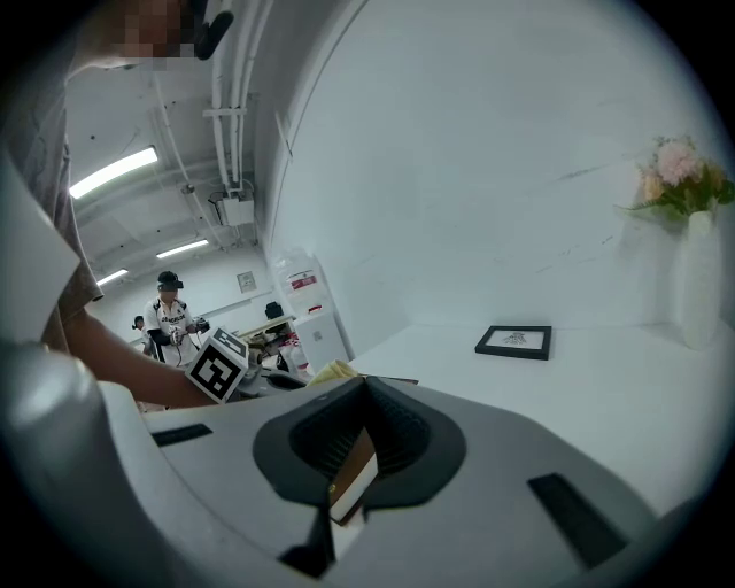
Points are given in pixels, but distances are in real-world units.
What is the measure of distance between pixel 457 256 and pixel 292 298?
3.779ft

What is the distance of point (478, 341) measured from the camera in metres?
0.381

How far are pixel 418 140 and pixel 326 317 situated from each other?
1150 millimetres

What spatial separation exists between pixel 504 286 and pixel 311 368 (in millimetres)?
1237

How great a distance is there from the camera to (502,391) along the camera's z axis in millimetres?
217

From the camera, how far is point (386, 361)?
460 mm

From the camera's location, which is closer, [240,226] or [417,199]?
[417,199]

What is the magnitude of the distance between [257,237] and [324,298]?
4.145m

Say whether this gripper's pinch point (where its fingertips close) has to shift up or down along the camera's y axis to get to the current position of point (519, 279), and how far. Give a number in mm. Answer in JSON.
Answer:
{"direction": "up", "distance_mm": 78}

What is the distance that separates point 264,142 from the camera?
68.49 inches

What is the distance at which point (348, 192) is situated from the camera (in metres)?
0.745

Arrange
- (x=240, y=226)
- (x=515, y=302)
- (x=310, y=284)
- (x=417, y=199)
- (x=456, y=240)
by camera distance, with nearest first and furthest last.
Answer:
1. (x=515, y=302)
2. (x=456, y=240)
3. (x=417, y=199)
4. (x=310, y=284)
5. (x=240, y=226)

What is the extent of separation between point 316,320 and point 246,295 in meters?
4.076

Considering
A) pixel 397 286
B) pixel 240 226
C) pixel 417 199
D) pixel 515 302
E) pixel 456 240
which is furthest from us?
pixel 240 226

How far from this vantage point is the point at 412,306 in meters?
0.639

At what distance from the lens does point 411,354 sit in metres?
0.450

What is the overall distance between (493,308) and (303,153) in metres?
1.417

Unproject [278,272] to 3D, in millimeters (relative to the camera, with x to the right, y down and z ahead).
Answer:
(-673, -136, 1246)

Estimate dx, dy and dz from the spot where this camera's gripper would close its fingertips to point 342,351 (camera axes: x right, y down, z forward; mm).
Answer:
(-172, 419, 1171)

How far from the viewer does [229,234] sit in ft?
11.793

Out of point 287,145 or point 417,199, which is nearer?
point 417,199

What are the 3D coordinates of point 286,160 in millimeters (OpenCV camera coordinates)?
(-739, -1210, 1305)

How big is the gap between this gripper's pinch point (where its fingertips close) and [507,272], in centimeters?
42.7

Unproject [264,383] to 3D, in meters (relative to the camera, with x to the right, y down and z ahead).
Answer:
(-0.146, 0.134, 0.212)

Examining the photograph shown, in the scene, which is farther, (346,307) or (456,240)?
(346,307)

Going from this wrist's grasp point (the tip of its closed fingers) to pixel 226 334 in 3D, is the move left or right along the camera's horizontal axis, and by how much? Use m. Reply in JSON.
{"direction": "left", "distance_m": 0.203}

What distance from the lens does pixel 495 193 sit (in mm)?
309
